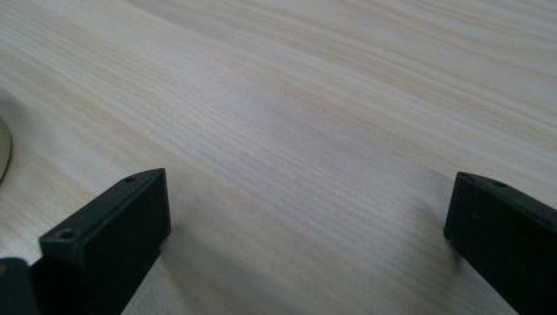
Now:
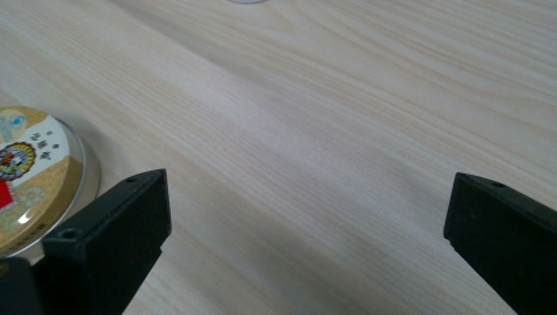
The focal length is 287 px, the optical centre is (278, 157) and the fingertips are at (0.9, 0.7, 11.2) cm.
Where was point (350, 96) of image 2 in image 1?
[335, 52]
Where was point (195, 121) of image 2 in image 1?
[144, 84]
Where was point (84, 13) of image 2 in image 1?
out of view
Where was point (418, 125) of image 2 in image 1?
[419, 80]
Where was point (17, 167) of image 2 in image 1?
out of view
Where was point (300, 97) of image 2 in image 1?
[275, 55]
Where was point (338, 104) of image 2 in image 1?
[321, 60]
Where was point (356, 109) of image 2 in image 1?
[344, 65]
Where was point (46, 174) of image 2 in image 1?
out of view
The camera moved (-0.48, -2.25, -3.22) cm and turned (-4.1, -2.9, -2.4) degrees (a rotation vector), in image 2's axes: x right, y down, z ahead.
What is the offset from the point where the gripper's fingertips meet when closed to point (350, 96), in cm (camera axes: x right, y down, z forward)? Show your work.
Same point in image 1: (335, 52)
Lens distortion: small
Corrected for the turn = (335, 52) rotated by (4.1, 2.9, 2.4) degrees = (357, 30)
Parallax in y = 30 − 96 = -66 px
Pixels from centre = 30 − 157 = -127 px
Depth = (focal length × move down − pixels from centre × move ahead) / parallax = (287 × (-2.25) − (-127) × (-3.22)) / (-66) = (-645.75 − 408.94) / (-66) = -1054.69 / (-66) = 16.0 cm
Right of the camera = (x − centre x) × depth / focal length = (350 − 278) × 16.0 / 287 = 4.0 cm
Down from the camera = (y − centre y) × depth / focal length = (96 − 157) × 16.0 / 287 = -3.4 cm
Offset = (right, down, depth) − fingertips = (4.0, -3.4, 16.0) − (0.9, 0.7, 11.2) = (3.1, -4.1, 4.8) cm
Between the fingers? no
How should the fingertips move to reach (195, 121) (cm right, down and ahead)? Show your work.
Same point in image 1: (144, 84)
Lens distortion: small
Corrected for the turn = (144, 84) rotated by (4.1, 2.9, 2.4) degrees = (162, 58)
Parallax in y = 58 − 121 = -63 px
Pixels from centre = 58 − 157 = -99 px
Depth = (focal length × move down − pixels from centre × move ahead) / parallax = (287 × (-2.25) − (-99) × (-3.22)) / (-63) = (-645.75 − 318.78) / (-63) = -964.53 / (-63) = 15.3 cm
Right of the camera = (x − centre x) × depth / focal length = (195 − 278) × 15.3 / 287 = -4.4 cm
Down from the camera = (y − centre y) × depth / focal length = (121 − 157) × 15.3 / 287 = -1.9 cm
Offset = (right, down, depth) − fingertips = (-4.4, -1.9, 15.3) − (0.9, 0.7, 11.2) = (-5.3, -2.6, 4.1) cm
Between the fingers? no
